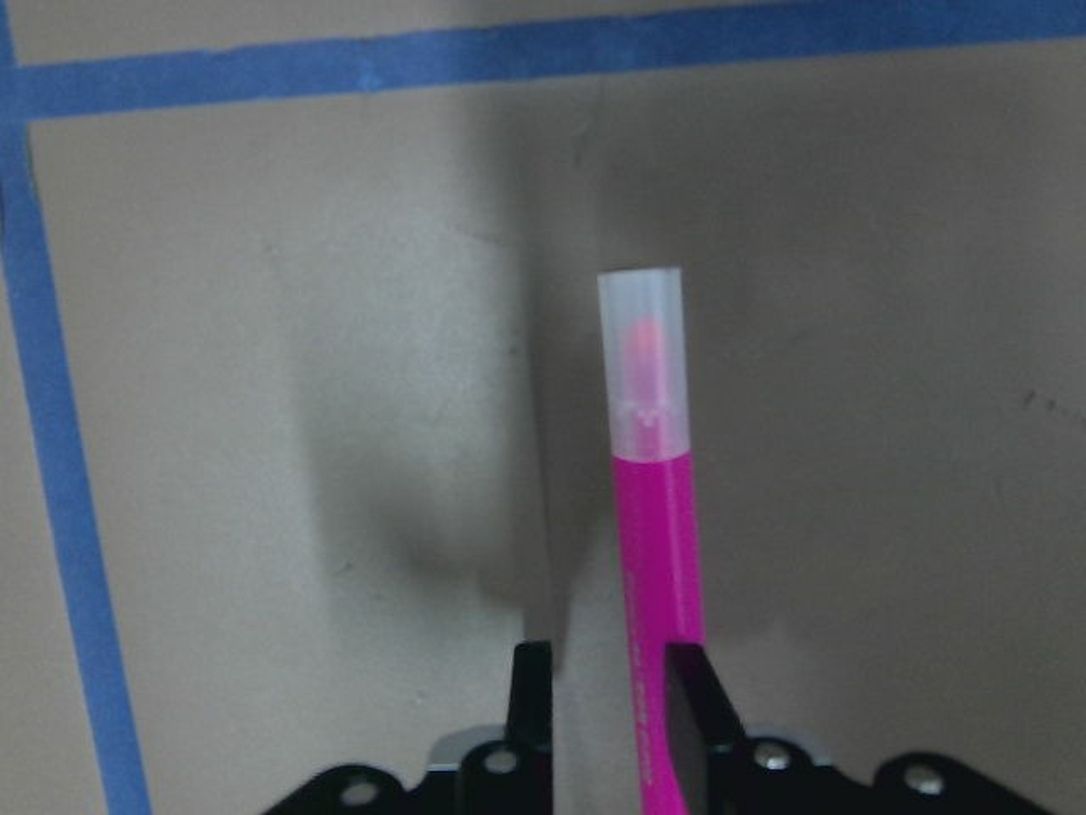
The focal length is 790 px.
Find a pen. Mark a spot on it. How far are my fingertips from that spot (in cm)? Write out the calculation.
Where the fingertips would meet: pixel (608, 693), depth ~ 16.0 cm
Pen: pixel (638, 301), depth ~ 15.0 cm
Forward = object depth - fingertip depth = 15.0 - 16.0 = -1.0 cm
Right of the fingertips ~ 0.5 cm
Down from the fingertips ~ -7.8 cm
Straight-line distance = sqrt(forward**2 + right**2 + down**2) = sqrt((-1.0)**2 + 0.5**2 + (-7.8)**2) = 7.9 cm
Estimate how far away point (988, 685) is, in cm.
17.1
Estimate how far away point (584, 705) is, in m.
0.173
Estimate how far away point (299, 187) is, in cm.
15.4
